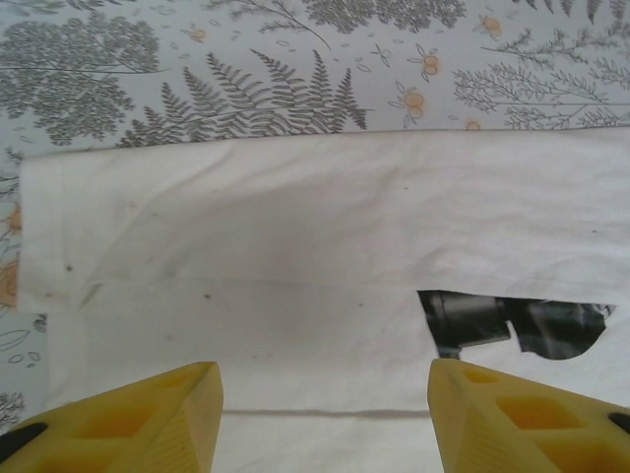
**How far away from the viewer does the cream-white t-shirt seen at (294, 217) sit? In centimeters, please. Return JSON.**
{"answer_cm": 22.5}

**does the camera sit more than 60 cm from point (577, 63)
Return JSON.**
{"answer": false}

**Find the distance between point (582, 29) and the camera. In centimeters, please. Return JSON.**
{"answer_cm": 28.4}

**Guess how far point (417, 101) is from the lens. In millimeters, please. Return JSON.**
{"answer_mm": 256}

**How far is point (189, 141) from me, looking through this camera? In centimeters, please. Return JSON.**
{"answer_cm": 23.9}

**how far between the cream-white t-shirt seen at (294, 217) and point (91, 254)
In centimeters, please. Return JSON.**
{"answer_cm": 11.6}

